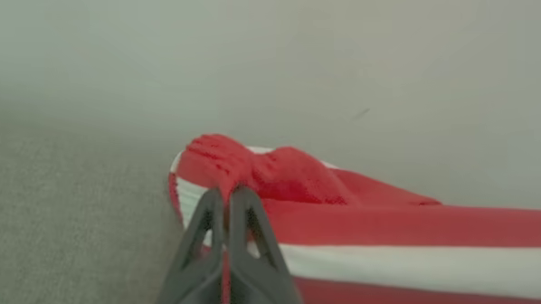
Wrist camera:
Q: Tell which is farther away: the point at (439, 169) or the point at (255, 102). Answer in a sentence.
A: Seen from the camera, of the point at (439, 169) and the point at (255, 102) the further one is the point at (439, 169).
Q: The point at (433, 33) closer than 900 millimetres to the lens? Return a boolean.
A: True
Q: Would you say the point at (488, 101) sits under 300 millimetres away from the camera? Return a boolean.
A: False
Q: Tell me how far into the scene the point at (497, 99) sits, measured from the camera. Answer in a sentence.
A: The point at (497, 99) lies at roughly 472 millimetres from the camera.
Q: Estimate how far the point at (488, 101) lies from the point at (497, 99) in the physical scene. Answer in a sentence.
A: The 3D distance between the point at (497, 99) and the point at (488, 101) comes to 9 millimetres.
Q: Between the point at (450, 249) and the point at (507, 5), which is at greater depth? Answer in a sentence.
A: Of the two, the point at (450, 249) and the point at (507, 5), the farther is the point at (507, 5).
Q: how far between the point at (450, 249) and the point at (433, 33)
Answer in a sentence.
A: A string stretched from the point at (450, 249) to the point at (433, 33) would measure 328 millimetres.
